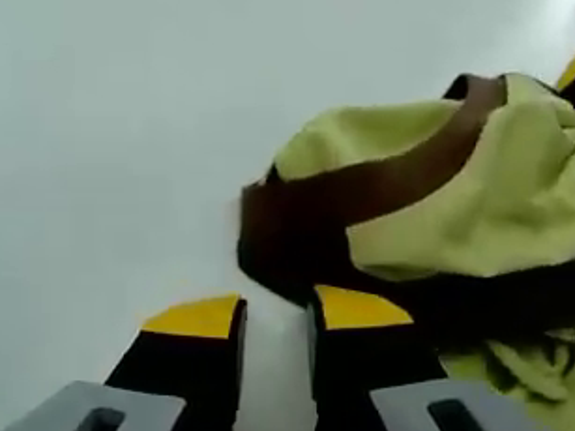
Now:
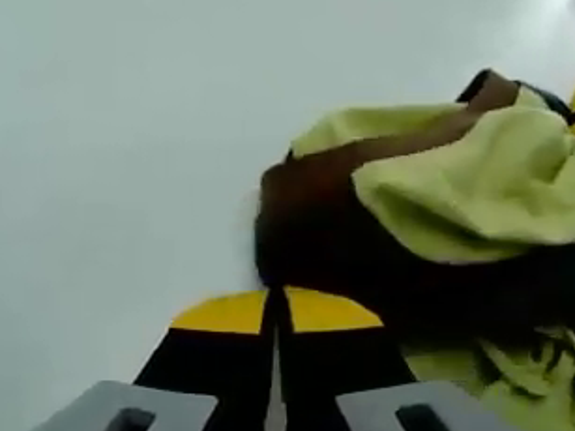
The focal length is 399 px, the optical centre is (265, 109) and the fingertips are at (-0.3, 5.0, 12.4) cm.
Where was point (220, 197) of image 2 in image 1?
[210, 195]
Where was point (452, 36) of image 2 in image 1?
[459, 34]
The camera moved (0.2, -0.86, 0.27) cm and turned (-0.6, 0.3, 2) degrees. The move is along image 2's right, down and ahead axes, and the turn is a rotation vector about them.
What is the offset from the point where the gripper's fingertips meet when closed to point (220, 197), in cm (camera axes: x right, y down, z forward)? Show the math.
Match in image 1: (210, 195)
Lens distortion: small
With the camera's turn undone = (210, 195) rotated by (0.6, -0.3, -2) degrees = (211, 193)
Disparity in x = 211 - 220 = -9 px, too small to triangulate
Depth ≈ 16.7 cm
Right of the camera ≈ -2.0 cm
Down from the camera ≈ 3.8 cm
From the fingertips = (right, down, depth) - fingertips = (-2.0, 3.8, 16.7) - (-0.3, 5.0, 12.4) = (-1.7, -1.2, 4.3) cm
Would closing now pinch that exact spot? no
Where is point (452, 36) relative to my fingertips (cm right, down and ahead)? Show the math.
Match in image 1: (459, 34)
Lens distortion: too large to triangulate
Depth ≈ 28.0 cm
Right of the camera ≈ 14.4 cm
Down from the camera ≈ -5.6 cm
From the fingertips = (right, down, depth) - fingertips = (14.4, -5.6, 28.0) - (-0.3, 5.0, 12.4) = (14.7, -10.6, 15.6) cm
Would closing now pinch that exact spot? no
